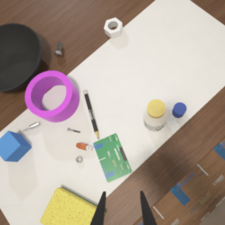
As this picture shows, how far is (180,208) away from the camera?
3.366 ft

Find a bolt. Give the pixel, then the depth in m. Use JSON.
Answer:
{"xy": [69, 129], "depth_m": 0.450}

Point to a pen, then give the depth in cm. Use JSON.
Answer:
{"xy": [91, 112], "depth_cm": 44.8}

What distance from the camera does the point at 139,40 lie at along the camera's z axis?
0.49 metres

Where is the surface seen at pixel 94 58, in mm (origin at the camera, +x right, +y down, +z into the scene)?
(-42, -127, 493)

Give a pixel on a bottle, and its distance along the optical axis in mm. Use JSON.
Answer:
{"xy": [155, 115], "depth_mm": 331}

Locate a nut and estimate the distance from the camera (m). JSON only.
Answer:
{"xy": [81, 159], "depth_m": 0.426}

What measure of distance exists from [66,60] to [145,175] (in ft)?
1.05

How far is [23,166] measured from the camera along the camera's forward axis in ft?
1.48

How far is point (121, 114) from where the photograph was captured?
1.460ft

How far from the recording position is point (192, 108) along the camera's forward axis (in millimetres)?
424

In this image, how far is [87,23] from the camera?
0.52 metres

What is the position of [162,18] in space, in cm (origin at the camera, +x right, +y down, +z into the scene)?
(11.9, -22.5, 49.3)

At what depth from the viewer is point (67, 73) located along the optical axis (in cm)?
49.4

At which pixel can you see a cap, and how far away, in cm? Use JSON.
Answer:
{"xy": [179, 109], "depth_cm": 39.8}

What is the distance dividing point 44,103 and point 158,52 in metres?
0.28

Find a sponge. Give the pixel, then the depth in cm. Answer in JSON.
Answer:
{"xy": [68, 209], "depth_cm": 38.6}

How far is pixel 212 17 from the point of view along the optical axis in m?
0.47
